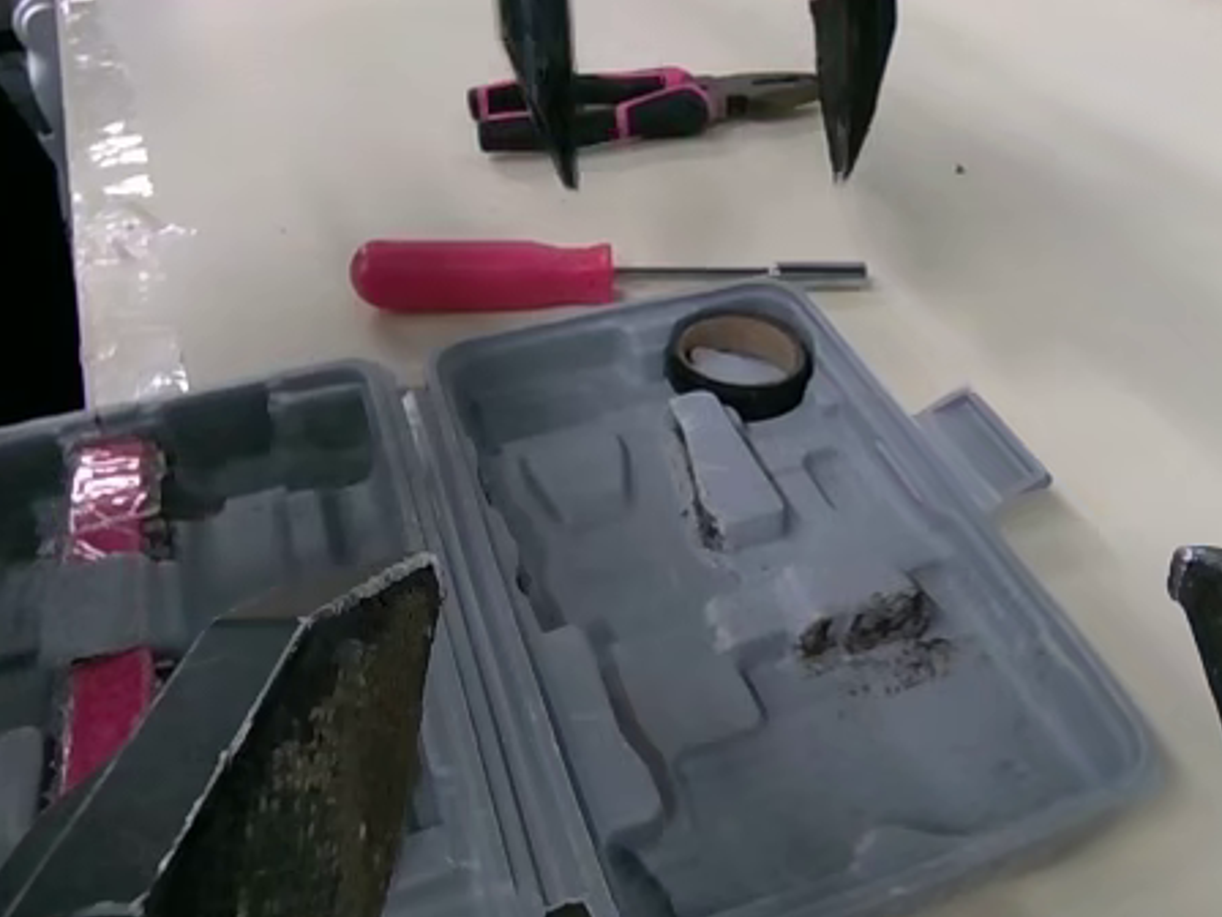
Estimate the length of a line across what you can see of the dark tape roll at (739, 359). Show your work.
Actual span ≈ 4.4 cm
Edges: (676, 332), (806, 389)
Apparent span = √((806 - 676)² + (389 - 332)²) = 142 px
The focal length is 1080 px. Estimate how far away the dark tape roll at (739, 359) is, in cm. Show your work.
Depth = focal length × actual span / apparent span = 1080 × 4.4 / 142 = 33.5 cm
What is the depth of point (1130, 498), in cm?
30.5
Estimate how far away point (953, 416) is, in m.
0.294
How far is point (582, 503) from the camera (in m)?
0.293
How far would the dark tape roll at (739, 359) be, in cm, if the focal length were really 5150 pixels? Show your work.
Depth = focal length × actual span / apparent span = 5150 × 4.4 / 142 = 159.6 cm
